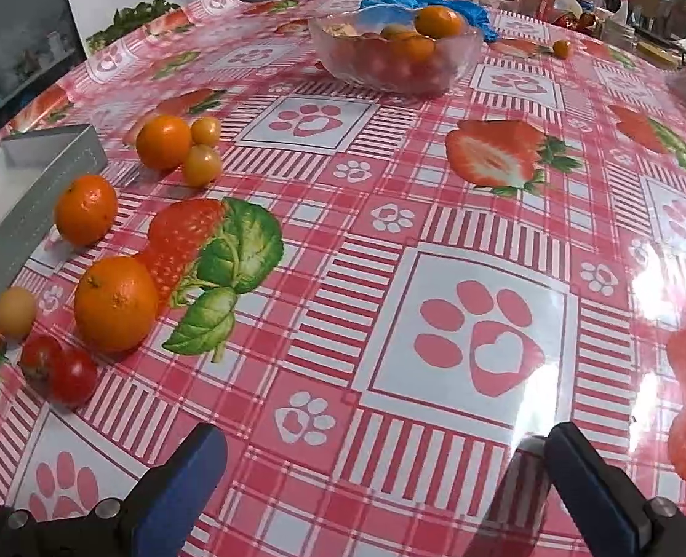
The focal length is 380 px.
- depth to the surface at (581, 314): 13 centimetres
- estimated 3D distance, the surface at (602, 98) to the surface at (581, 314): 26 centimetres
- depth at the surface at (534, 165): 19 centimetres
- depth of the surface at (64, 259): 18 centimetres
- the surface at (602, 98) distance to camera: 25 centimetres
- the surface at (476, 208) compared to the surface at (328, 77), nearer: the surface at (476, 208)
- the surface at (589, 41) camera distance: 37 centimetres
